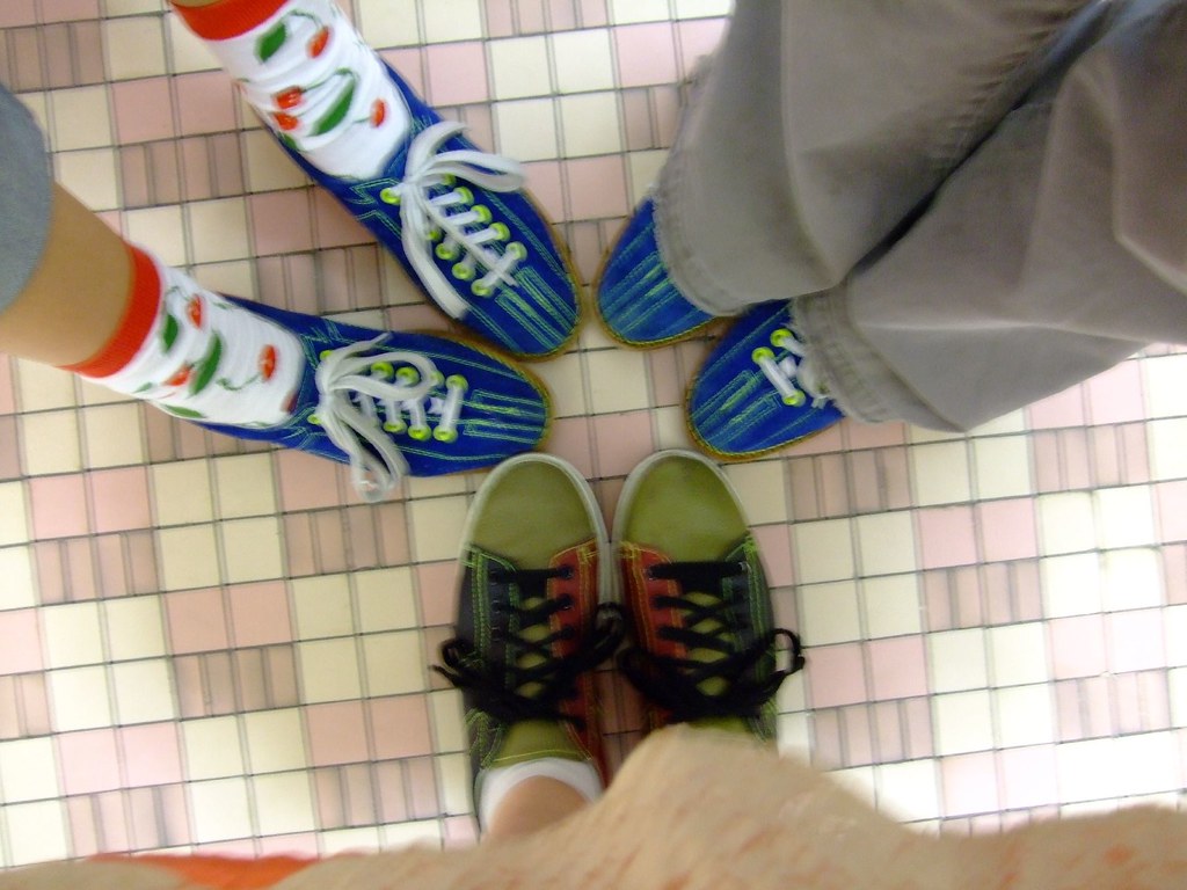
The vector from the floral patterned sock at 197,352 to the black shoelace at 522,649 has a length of 27.1 centimeters.
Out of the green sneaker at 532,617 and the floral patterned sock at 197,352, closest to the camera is the floral patterned sock.
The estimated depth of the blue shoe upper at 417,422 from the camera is 57.0 centimeters.
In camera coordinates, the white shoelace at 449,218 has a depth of 55.1 centimeters.
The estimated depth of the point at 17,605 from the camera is 60.8 centimeters.
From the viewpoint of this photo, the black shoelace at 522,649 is 58.9 centimeters away.
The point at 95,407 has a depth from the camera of 60.5 centimeters.
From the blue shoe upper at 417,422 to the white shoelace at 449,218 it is 12.6 centimeters.
